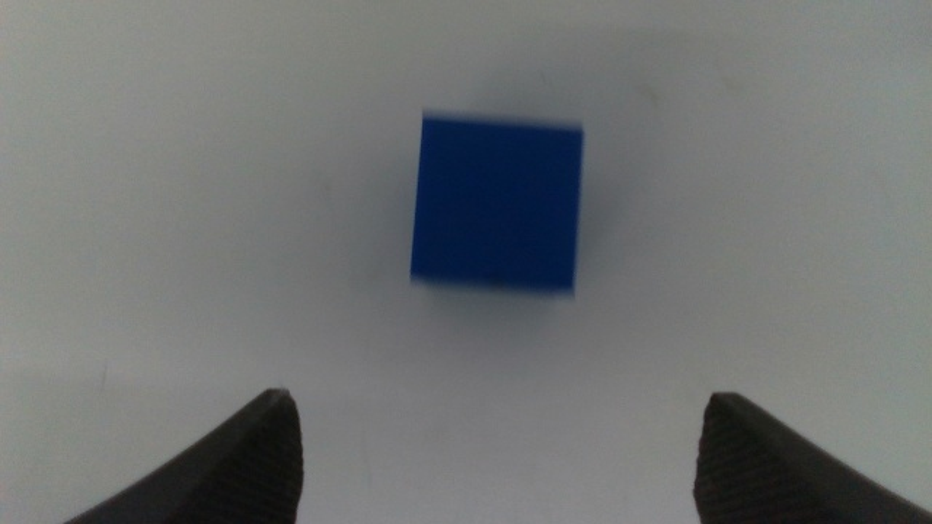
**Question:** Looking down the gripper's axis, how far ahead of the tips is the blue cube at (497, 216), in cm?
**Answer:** about 8.9 cm

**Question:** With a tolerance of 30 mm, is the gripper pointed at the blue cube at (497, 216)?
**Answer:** yes

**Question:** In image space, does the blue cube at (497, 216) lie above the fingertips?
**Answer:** yes

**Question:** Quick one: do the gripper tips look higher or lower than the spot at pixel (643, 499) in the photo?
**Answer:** higher

